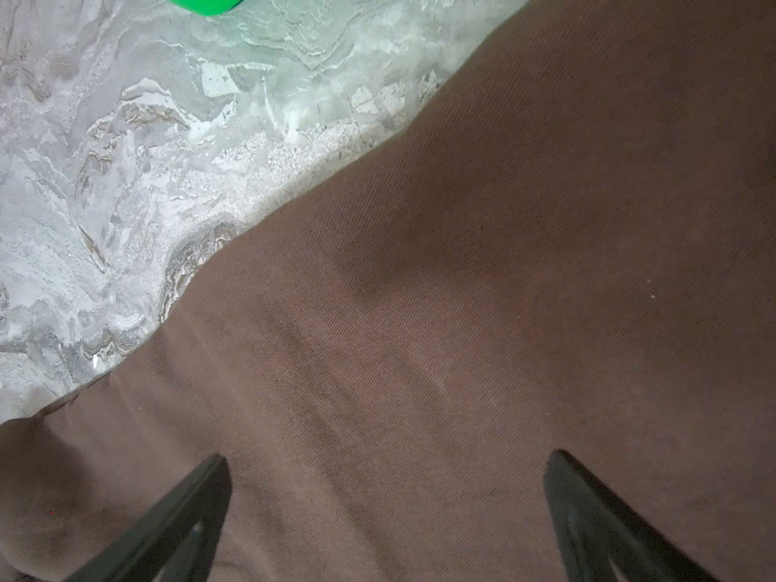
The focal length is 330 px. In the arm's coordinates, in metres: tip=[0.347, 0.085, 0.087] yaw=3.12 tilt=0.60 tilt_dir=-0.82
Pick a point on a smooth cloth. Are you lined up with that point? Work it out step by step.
Smooth cloth: pixel (583, 271)
Spot straight below the gripper: (438, 395)
Error right in the picture ≈ 0.057 m
Error up in the picture ≈ 0.053 m
Picture right, in the arm's axes = (cos(yaw), sin(yaw)) = (cos(3.12), sin(3.12)) = (-1.000, 0.022)
Picture up, in the arm's axes = (-sin(yaw), cos(yaw)) = (-0.022, -1.000)
Move = error right × picture right + error up × picture up = 0.057 × (-1.000, 0.022) + 0.053 × (-0.022, -1.000) = (-0.058, -0.052) m
Target = tip + move = (0.347, 0.085) + (-0.058, -0.052) = (0.289, 0.033) m
Length of the move = √((-0.058)² + (-0.052)²) = 0.078 m
Lined up (within 0.02 m)? 0.078 ≥ 0.02, so no
